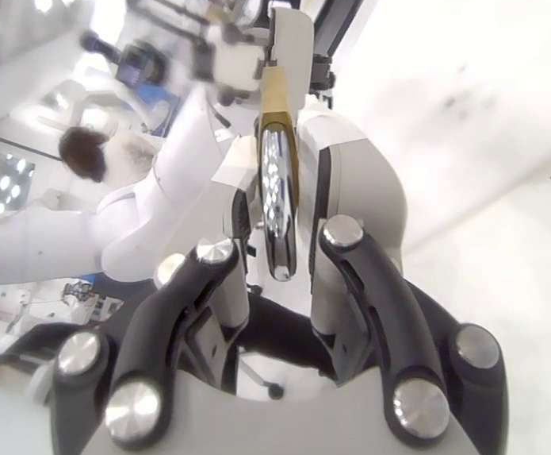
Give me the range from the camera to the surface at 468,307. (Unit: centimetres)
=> 26.9 cm.
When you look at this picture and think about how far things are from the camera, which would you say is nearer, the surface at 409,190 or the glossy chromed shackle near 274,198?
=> The glossy chromed shackle near 274,198.
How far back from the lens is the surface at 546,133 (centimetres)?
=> 23.6 cm.
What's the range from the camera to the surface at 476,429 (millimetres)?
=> 68 mm.
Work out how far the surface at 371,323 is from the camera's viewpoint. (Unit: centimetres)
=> 7.7 cm.
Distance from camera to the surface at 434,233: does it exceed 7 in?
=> Yep.
